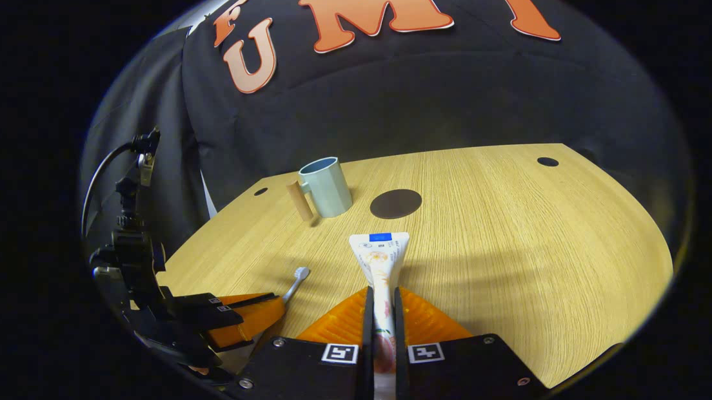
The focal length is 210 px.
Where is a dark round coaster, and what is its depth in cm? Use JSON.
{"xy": [396, 202], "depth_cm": 35.4}
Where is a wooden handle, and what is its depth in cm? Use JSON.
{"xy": [293, 187], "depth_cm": 30.4}
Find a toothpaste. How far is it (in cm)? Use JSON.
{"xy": [380, 248], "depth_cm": 15.6}
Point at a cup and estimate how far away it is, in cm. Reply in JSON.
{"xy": [322, 183], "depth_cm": 32.6}
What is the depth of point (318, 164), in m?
0.369
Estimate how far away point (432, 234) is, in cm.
26.5
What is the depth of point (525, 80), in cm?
31.2
